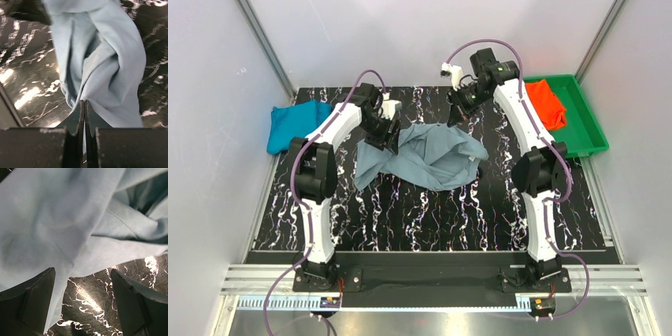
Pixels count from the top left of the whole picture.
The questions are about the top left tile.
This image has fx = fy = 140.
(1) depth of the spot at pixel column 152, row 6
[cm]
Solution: 27.4 cm
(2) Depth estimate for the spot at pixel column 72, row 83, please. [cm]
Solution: 32.8 cm
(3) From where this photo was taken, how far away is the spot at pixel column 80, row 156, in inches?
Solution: 2.5 in
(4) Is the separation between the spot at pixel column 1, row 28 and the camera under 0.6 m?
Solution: yes
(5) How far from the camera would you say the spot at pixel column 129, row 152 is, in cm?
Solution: 3.0 cm
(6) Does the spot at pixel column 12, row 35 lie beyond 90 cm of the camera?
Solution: no
